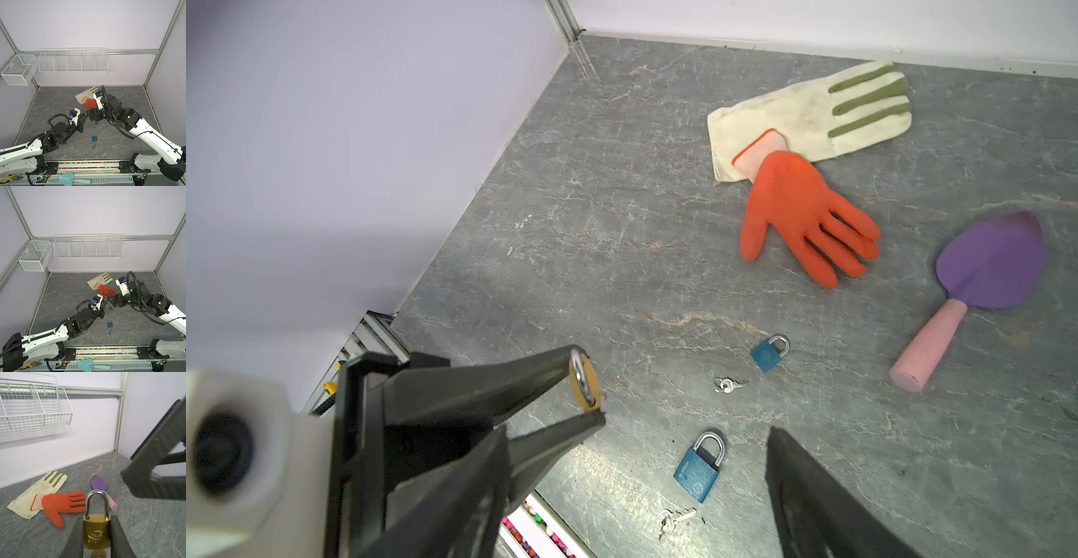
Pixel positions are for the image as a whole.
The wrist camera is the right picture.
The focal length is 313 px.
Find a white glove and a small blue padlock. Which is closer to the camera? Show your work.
White glove: pixel (809, 115), depth ~ 43.5 cm
Small blue padlock: pixel (770, 353), depth ~ 35.3 cm
Compare the depths: 35.3 < 43.5
Answer: small blue padlock
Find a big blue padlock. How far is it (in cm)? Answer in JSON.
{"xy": [700, 471], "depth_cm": 33.4}
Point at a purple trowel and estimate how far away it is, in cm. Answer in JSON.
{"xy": [987, 270], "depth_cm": 31.7}
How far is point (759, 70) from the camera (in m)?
0.510
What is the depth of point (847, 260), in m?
0.354
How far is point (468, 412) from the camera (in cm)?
13.8
